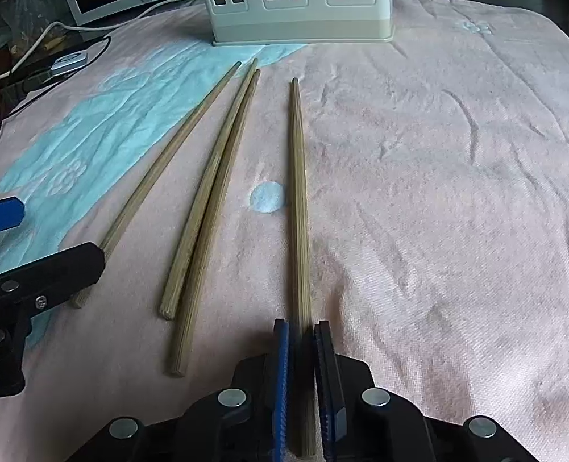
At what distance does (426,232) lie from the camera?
0.148m

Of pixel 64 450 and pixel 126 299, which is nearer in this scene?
pixel 64 450

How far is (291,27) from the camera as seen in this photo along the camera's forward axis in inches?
11.85

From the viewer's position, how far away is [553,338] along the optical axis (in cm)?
10.3

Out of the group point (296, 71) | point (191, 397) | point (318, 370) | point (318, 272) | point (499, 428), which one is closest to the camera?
point (499, 428)

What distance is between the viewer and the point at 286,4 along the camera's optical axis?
0.283 metres

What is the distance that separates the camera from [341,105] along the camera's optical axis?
220 mm

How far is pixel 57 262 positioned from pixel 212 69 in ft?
0.794

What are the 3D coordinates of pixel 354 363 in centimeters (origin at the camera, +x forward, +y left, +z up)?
(9.2, -2.0, -3.7)

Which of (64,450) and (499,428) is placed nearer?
(499,428)

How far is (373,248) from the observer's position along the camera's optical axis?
5.80 inches

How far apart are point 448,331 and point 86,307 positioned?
0.166m

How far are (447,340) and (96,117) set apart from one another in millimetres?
336

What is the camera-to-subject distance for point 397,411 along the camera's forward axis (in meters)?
0.069

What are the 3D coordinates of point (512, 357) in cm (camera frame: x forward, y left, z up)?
(10.4, -8.5, -4.7)

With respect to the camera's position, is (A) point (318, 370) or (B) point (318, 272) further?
(B) point (318, 272)

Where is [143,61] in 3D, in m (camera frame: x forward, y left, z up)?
(0.367, 0.173, 0.208)

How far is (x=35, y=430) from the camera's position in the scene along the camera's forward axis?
114mm

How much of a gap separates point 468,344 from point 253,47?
0.322 meters

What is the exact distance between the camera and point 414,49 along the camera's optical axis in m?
0.269

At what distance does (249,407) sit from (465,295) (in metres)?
0.096

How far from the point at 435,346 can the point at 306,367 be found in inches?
1.88

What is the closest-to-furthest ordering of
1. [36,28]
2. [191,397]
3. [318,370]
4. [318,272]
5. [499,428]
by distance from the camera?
[499,428]
[318,370]
[191,397]
[318,272]
[36,28]
